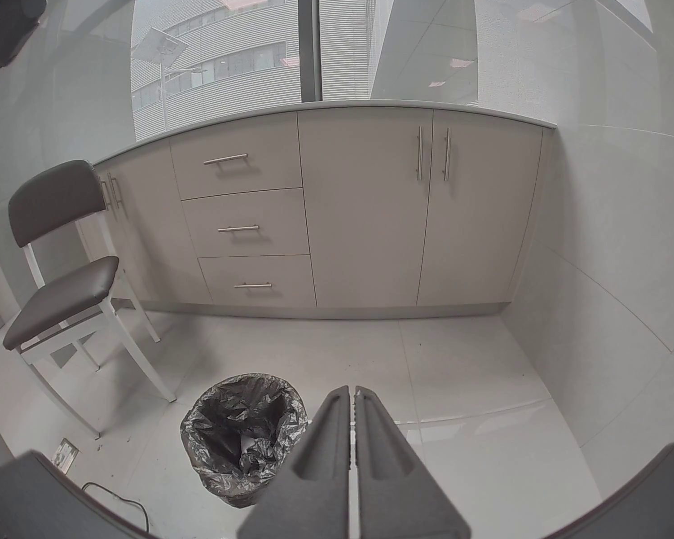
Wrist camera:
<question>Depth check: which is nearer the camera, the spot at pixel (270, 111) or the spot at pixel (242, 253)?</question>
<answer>The spot at pixel (270, 111)</answer>
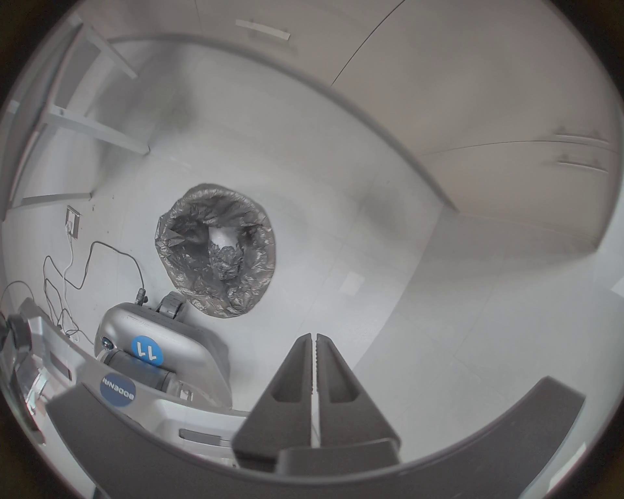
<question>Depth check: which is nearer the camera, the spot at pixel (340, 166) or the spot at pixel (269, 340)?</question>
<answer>The spot at pixel (340, 166)</answer>
